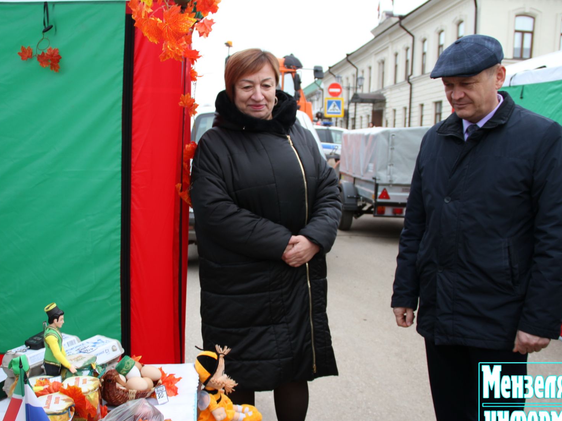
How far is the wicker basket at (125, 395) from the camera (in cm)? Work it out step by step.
Endpoints: (104, 374), (149, 397)
Actual size: about 15.6 cm
Size in the image = sqrt((149 - 104)^2 + (397 - 374)^2) = 51 px
Focal length: about 550 px
Distance from the camera = focal length * actual size / size in the image = 550 * 15.6 / 51 = 168.2 cm
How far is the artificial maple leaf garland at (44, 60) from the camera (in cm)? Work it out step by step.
Endpoints: (18, 52), (60, 67)
Actual size: about 20.3 cm
Size in the image = sqrt((60 - 18)^2 + (67 - 52)^2) = 45 px
Distance from the camera = focal length * actual size / size in the image = 550 * 20.3 / 45 = 248.1 cm
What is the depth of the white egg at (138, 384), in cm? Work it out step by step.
Endpoints: (126, 386), (151, 386)
Actual size: about 8.0 cm
Size in the image = 151 - 126 = 25 px
Distance from the camera = focal length * actual size / size in the image = 550 * 8.0 / 25 = 176.0 cm
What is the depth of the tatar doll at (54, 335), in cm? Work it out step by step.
Endpoints: (45, 307), (60, 375)
Actual size: about 22.2 cm
Size in the image = sqrt((60 - 45)^2 + (375 - 307)^2) = 70 px
Distance from the camera = focal length * actual size / size in the image = 550 * 22.2 / 70 = 174.4 cm
